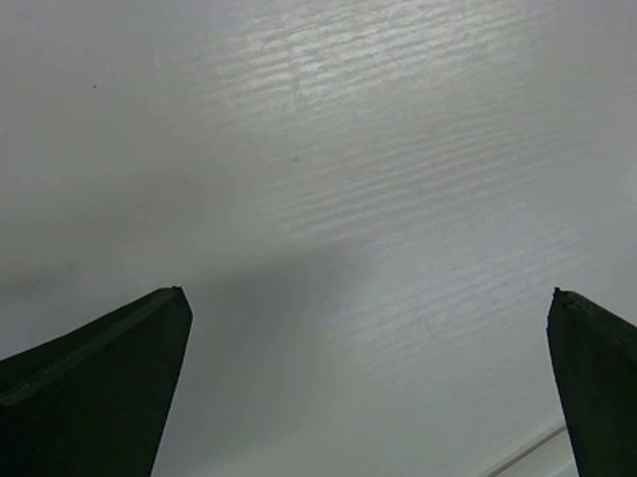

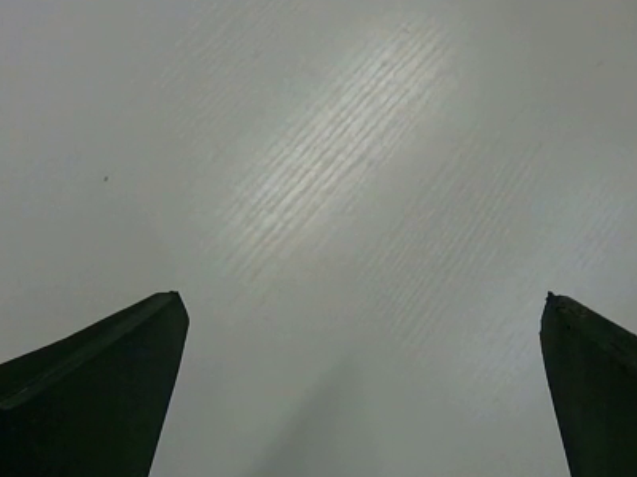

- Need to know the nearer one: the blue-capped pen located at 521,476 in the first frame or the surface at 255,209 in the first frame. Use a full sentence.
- Between the blue-capped pen located at 521,476 in the first frame and the surface at 255,209 in the first frame, the one closer to the camera is the surface at 255,209 in the first frame.
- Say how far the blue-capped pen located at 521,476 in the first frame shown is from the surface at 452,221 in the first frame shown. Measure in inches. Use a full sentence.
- A string stretched from the blue-capped pen located at 521,476 in the first frame shown to the surface at 452,221 in the first frame shown would measure 4.5 inches.
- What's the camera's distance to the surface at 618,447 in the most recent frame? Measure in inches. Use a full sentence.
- Measured from the camera, the surface at 618,447 in the most recent frame is 3.8 inches away.
